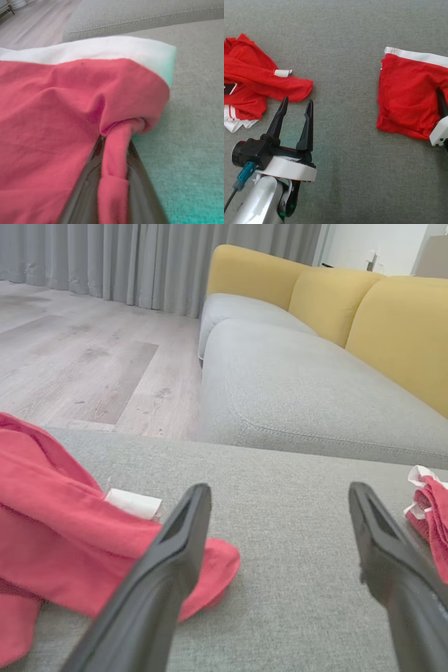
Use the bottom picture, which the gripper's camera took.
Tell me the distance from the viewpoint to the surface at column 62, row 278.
328.6 cm
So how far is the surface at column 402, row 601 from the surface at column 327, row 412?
57.2 cm
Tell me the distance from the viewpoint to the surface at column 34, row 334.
195.9 cm
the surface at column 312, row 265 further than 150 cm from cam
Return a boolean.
true
